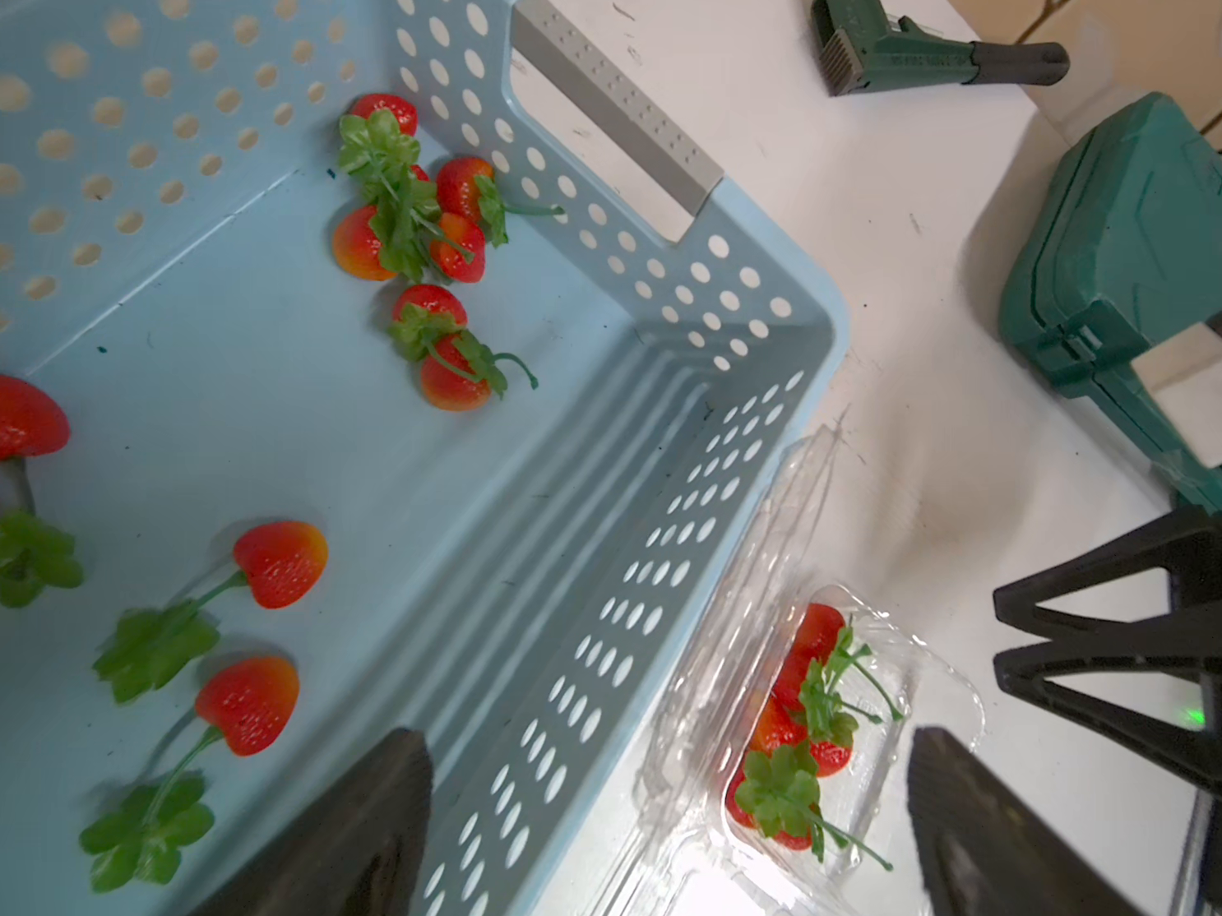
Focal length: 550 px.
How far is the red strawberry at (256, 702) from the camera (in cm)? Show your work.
Real size ≈ 2.5 cm
Edges: (225, 668), (282, 730)
Apparent size = √((282 − 225)² + (730 − 668)²) = 84 px
Depth = focal length × real size / apparent size = 550 × 2.5 / 84 = 16.4 cm
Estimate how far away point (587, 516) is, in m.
0.223
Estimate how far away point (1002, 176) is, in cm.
36.1
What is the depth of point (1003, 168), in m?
0.363
